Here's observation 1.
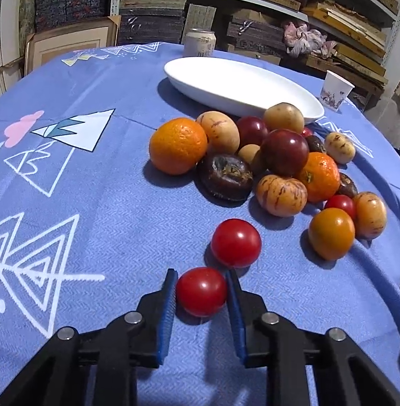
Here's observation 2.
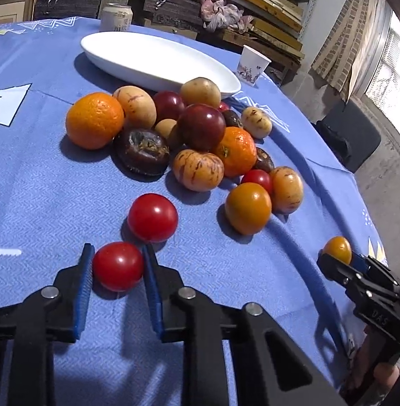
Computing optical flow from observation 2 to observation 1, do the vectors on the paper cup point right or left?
right
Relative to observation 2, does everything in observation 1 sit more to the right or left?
right
